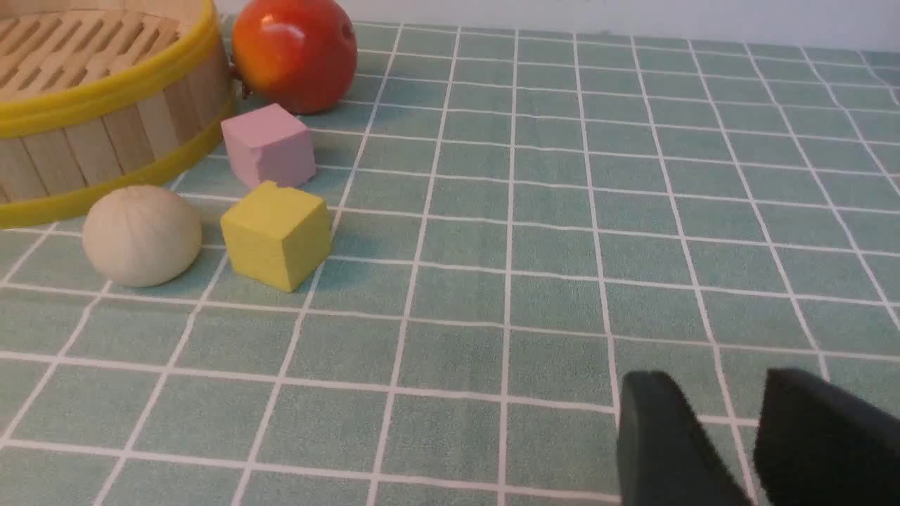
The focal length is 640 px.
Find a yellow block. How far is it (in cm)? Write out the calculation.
Position in the image: (276, 227)
Edges: (224, 213), (328, 254)
Size in the image = √((328 - 224)² + (254 - 213)²) = 112 px
Physical size ≈ 5.4 cm
Depth = focal length · physical size / size in the image = 640 · 5.4 / 112 = 30.9 cm
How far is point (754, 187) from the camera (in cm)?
39.3
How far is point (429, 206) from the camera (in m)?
0.365
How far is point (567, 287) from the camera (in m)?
0.323
